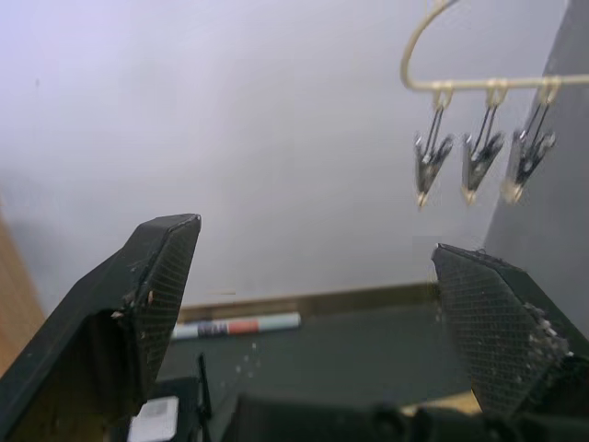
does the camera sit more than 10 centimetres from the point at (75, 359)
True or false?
False
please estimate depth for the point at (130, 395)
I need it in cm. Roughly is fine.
~7 centimetres
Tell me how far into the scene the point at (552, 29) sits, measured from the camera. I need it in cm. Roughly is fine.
~72 centimetres
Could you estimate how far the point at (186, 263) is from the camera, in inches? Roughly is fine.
~4 inches
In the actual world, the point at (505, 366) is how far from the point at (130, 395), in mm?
~74 millimetres
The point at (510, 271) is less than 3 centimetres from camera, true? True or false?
False
